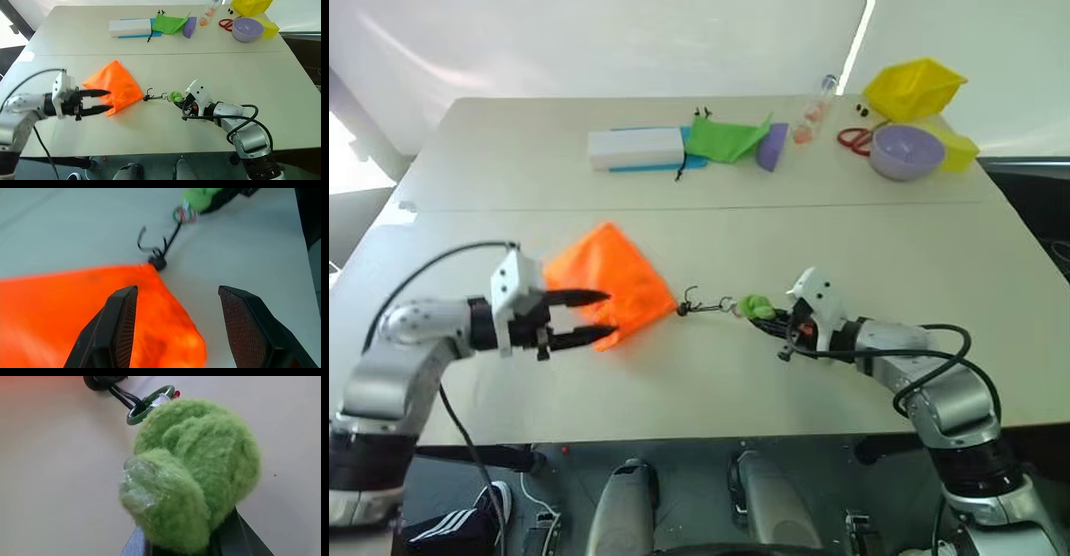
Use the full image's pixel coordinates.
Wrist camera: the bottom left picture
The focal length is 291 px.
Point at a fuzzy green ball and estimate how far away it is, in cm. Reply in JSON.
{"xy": [190, 480], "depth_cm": 6.6}
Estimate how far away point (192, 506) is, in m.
0.064
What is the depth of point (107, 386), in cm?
17.3
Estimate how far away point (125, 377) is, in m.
0.179
